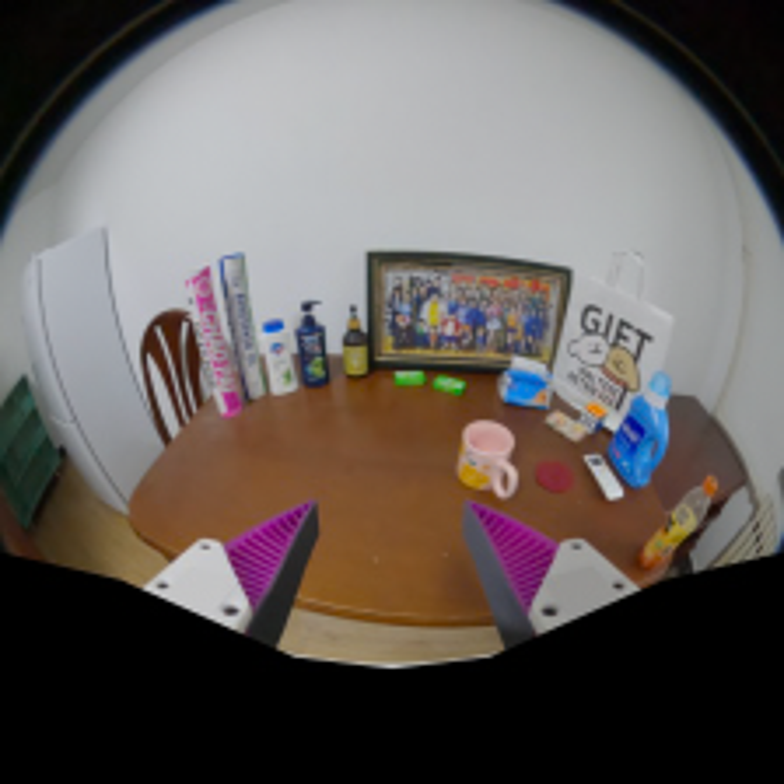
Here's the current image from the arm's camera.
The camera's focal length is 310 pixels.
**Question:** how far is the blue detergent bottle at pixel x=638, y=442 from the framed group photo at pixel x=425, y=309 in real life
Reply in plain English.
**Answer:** About 0.672 m, straight-line.

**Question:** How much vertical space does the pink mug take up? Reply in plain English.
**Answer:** Its top is 0.094 m up.

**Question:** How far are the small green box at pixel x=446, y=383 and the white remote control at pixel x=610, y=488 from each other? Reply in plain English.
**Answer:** The distance is about 0.509 m.

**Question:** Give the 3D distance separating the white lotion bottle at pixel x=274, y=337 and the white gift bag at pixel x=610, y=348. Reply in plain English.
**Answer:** Around 0.854 m, point to point.

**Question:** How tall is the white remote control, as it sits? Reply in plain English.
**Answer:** It's 0.018 m tall.

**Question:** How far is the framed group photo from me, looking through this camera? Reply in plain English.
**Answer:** Its depth is about 0.867 m.

